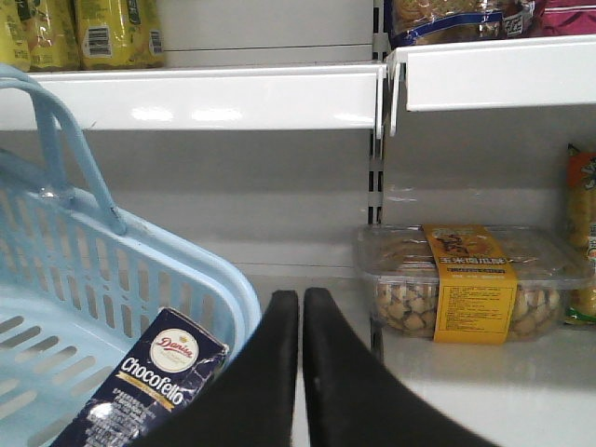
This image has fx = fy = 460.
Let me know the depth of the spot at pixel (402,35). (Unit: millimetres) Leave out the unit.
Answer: 465
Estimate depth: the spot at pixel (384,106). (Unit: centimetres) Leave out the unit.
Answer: 24.3
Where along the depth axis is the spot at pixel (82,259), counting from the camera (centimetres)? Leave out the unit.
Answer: 33.4
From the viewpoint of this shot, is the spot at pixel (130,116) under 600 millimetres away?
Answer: Yes.
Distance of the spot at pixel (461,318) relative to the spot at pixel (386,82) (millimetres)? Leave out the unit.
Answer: 324
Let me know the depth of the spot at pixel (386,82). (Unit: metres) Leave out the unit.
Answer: 0.242
